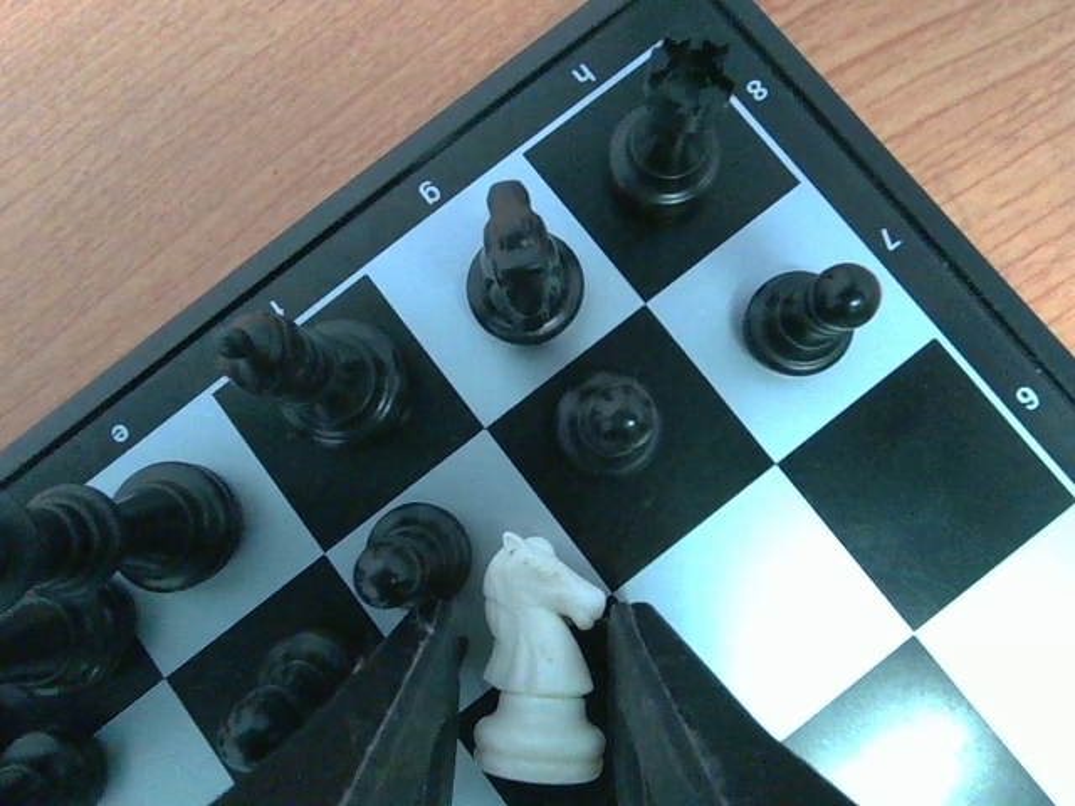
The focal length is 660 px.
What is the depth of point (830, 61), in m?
0.121
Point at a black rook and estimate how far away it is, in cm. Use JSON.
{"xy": [676, 118], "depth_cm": 8.2}
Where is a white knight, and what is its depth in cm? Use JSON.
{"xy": [543, 664], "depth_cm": 8.7}
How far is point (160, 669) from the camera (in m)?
0.101
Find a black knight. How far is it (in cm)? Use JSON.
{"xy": [524, 262], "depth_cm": 7.3}
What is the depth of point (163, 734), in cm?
10.0
